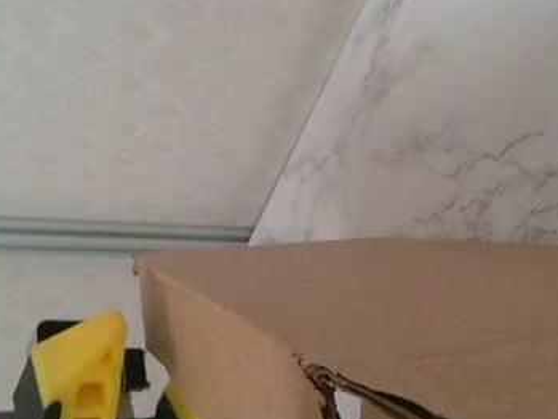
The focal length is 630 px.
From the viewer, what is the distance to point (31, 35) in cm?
51.2

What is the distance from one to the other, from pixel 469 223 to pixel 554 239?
2.60 inches

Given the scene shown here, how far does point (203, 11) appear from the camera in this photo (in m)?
0.51

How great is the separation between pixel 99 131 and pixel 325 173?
23.3 cm

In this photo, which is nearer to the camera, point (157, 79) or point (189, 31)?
point (189, 31)

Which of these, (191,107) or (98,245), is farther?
(98,245)

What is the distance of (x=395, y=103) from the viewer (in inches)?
16.41

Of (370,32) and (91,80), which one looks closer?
(370,32)

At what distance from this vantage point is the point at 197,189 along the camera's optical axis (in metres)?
0.74

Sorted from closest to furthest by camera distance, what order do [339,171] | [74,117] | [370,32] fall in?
[370,32] → [339,171] → [74,117]

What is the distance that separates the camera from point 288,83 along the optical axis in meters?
0.59

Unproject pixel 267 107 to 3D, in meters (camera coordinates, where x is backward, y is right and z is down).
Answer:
(-0.624, -0.010, -0.098)

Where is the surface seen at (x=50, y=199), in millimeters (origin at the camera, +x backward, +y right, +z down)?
(-725, -252, -10)

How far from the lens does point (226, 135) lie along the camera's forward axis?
65.7cm

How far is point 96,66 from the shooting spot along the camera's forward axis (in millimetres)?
549

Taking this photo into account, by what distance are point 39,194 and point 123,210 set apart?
95 millimetres

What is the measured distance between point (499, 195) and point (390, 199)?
119mm

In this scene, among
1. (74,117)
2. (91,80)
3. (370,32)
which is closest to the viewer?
(370,32)

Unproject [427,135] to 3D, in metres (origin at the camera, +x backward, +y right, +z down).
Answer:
(-0.371, 0.088, -0.044)

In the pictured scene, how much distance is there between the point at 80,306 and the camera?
2.481ft

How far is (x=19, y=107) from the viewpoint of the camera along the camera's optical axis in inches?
22.99

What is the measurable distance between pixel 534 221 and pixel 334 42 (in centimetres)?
31.3

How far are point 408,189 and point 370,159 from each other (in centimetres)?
6.4
